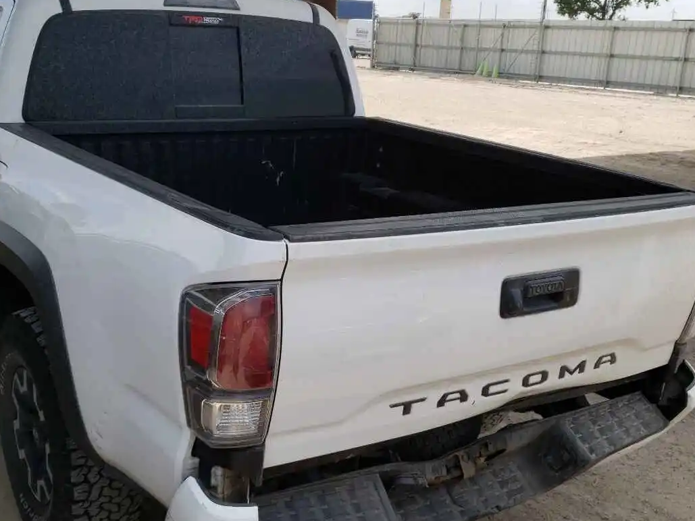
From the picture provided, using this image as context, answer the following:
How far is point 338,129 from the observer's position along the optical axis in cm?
416

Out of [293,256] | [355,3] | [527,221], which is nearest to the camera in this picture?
[293,256]

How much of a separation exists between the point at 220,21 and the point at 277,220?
3.04 feet

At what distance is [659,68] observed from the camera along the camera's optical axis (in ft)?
102

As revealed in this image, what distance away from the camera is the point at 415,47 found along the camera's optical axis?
4102 centimetres

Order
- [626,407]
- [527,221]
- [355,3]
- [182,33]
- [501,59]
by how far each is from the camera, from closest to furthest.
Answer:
[527,221]
[626,407]
[182,33]
[501,59]
[355,3]

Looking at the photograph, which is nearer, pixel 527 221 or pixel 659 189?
pixel 527 221

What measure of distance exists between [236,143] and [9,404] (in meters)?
1.55

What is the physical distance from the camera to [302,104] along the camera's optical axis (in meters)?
4.13

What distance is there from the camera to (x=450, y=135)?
3915 millimetres

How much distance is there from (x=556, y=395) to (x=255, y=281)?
3.91ft

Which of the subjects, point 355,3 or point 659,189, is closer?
point 659,189

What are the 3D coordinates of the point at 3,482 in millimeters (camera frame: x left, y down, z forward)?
(1437, 924, 3366)

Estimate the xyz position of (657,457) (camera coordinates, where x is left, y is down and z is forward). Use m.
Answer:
(-1.43, 0.92, 3.91)

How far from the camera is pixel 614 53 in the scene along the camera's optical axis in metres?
32.7

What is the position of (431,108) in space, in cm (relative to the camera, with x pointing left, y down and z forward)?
(-207, -379, 2140)

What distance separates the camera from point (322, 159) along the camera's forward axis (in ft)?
13.6

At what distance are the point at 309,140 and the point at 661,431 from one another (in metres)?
2.09

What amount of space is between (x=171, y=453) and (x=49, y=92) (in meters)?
1.92

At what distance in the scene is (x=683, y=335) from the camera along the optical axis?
9.36 ft

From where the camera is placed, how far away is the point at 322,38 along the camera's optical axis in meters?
4.16

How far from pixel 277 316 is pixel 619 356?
1294mm
